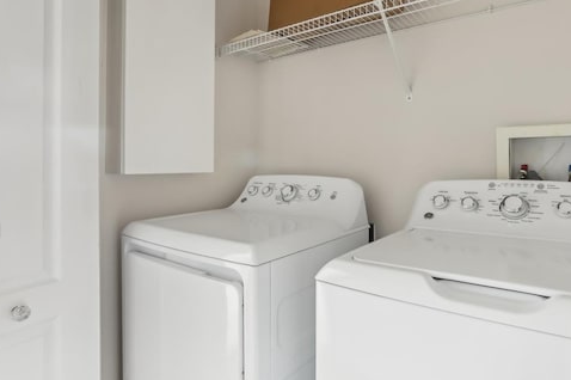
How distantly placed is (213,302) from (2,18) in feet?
3.02

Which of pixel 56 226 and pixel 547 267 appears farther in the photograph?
pixel 56 226

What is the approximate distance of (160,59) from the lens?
1.42 metres

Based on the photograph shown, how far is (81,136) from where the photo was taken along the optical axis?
1.14 metres

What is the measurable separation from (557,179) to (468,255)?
549mm

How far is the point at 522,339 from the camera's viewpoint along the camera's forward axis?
0.62 meters

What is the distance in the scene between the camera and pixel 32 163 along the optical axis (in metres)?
1.04

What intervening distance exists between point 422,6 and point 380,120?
1.55ft

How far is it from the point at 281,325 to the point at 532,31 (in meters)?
1.28

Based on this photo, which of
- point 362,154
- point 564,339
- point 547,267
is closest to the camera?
point 564,339

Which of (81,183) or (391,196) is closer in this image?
(81,183)

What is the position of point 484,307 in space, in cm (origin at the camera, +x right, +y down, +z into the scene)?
(37, 22, 66)

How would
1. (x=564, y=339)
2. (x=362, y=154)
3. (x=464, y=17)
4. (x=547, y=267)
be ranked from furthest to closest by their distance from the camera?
(x=362, y=154), (x=464, y=17), (x=547, y=267), (x=564, y=339)

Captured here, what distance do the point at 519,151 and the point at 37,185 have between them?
1.52m

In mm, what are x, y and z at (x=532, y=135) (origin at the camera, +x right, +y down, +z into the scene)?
(835, -184, 1131)

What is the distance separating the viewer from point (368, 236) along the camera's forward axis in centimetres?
147

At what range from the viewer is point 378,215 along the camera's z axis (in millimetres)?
1552

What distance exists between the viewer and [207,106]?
5.21ft

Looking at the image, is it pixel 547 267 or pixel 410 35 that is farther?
pixel 410 35

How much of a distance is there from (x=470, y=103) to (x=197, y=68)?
3.67 feet

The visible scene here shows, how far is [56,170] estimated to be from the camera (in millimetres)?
1093

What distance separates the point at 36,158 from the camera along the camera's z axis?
1.05 meters

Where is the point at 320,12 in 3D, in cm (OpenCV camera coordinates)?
(14, -71, 139)
